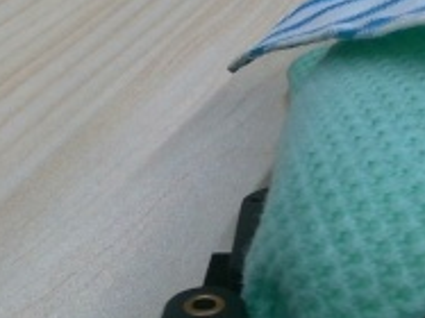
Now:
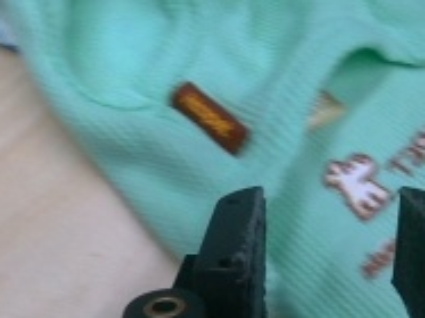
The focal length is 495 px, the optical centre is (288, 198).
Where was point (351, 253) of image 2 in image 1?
out of view
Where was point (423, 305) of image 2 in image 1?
on the gripper
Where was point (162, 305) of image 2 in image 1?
on the gripper
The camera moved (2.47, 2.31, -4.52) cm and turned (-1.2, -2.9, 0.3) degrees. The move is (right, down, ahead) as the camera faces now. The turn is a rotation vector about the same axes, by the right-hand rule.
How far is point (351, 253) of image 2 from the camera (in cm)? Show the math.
Match in image 1: out of view, so can't triangulate
Depth ≈ 15.4 cm
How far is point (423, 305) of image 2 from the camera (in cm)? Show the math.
Match in image 1: it moves with the camera, so can't triangulate
Depth ≈ 9.0 cm
